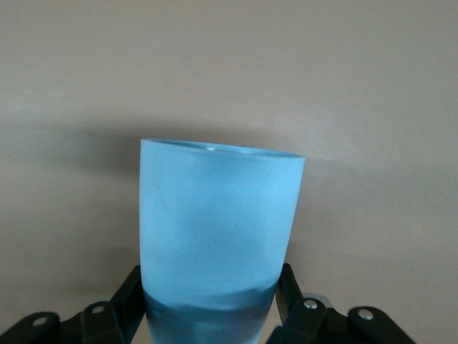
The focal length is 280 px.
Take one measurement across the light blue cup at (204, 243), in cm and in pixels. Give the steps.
Real span ≈ 6.2 cm
Edges: (140, 240), (285, 248)
Span in pixels = √((285 - 140)² + (248 - 240)²) = 145 px
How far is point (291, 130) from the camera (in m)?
0.18
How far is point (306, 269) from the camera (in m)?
0.19
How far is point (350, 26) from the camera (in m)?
0.18
